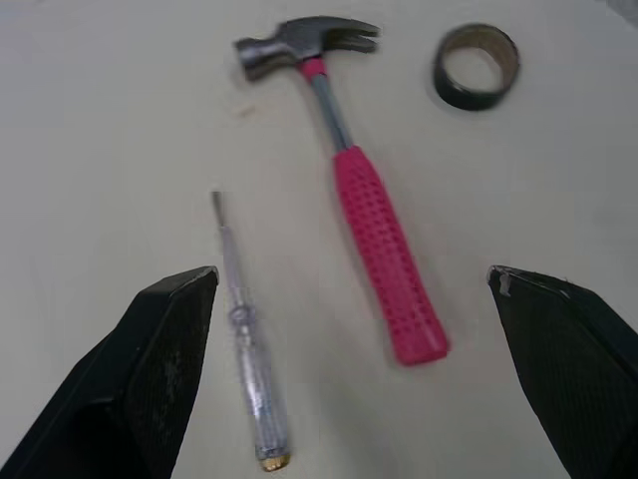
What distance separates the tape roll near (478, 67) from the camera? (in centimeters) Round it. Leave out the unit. 21
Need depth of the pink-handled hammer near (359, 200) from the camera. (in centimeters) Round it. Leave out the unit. 18
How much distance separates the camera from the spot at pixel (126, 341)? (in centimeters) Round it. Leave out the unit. 6
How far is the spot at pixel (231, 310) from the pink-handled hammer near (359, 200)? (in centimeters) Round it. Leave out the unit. 8
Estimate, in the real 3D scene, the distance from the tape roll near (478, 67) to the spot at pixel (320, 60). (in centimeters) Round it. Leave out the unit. 8
